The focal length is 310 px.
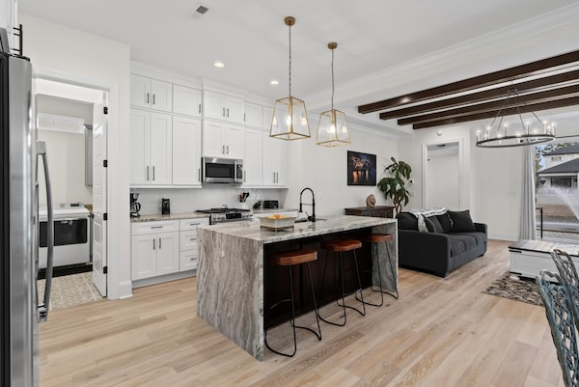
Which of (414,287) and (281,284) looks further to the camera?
(414,287)

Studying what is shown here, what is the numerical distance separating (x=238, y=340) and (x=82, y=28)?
350cm

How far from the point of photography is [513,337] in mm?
2621

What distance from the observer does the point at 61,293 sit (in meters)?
3.80

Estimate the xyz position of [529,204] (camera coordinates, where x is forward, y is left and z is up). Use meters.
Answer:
(6.67, -5.28, -0.23)

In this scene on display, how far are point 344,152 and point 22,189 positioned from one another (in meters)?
6.34

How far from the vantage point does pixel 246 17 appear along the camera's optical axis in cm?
309

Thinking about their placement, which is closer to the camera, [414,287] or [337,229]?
[337,229]

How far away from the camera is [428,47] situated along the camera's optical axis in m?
3.69

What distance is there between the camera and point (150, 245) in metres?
4.03

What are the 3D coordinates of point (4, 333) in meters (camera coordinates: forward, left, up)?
(0.87, 0.78, -0.38)

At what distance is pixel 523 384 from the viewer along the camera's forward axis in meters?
2.01

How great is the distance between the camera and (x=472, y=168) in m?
7.38

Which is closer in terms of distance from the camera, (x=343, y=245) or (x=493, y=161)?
(x=343, y=245)

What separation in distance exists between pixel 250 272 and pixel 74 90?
386 cm

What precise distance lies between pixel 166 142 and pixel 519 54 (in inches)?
177

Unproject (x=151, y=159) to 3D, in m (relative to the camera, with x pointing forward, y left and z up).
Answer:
(4.31, 1.89, 0.47)

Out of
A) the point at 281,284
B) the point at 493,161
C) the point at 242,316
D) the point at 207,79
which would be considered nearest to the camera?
the point at 242,316

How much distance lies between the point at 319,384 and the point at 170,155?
3.58 m

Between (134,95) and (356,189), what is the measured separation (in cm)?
491

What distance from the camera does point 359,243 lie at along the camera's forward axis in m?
3.08

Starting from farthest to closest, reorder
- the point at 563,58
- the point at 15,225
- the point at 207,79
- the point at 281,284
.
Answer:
the point at 207,79
the point at 563,58
the point at 281,284
the point at 15,225

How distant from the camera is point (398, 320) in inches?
117
